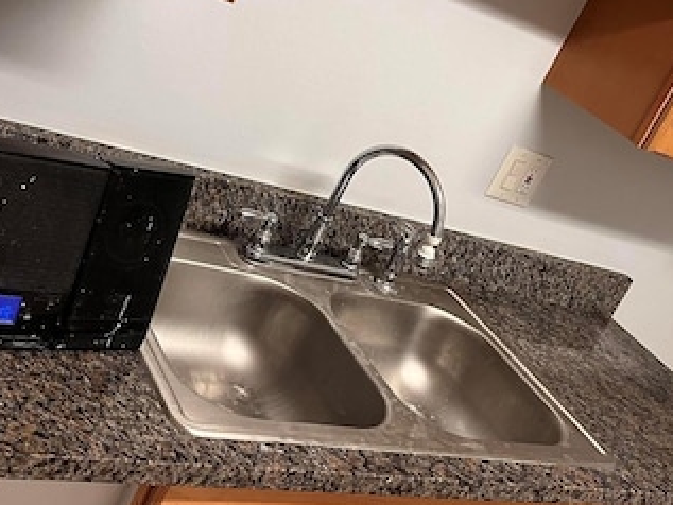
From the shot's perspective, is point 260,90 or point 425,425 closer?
point 425,425

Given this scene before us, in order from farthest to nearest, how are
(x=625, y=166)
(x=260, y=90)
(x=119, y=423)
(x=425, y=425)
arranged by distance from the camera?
(x=625, y=166) > (x=260, y=90) > (x=425, y=425) > (x=119, y=423)

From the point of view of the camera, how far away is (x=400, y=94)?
173cm

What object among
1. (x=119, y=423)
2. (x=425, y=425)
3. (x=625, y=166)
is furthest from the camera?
(x=625, y=166)

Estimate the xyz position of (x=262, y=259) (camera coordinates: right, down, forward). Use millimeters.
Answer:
(-123, 10, 1610)

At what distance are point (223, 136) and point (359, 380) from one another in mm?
481

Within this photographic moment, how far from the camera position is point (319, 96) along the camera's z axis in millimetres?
1666

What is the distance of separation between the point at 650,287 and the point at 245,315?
1112 millimetres

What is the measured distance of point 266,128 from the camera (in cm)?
165

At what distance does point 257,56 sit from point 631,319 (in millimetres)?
1202

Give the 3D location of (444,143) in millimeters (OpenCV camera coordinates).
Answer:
(206, -208, 1815)

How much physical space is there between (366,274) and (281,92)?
37cm

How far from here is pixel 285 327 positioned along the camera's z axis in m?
1.60

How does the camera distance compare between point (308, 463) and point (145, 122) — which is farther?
point (145, 122)

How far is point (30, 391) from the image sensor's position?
1.07 m

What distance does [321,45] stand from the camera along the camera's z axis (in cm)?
162

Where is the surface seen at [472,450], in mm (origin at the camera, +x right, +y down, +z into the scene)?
(184, 265, 1328)

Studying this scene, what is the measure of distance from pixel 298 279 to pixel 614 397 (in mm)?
595

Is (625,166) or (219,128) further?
(625,166)

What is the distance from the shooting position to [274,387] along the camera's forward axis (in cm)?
159

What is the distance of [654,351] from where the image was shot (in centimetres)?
239

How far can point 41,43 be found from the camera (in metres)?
1.42

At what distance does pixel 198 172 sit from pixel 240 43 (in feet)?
0.74
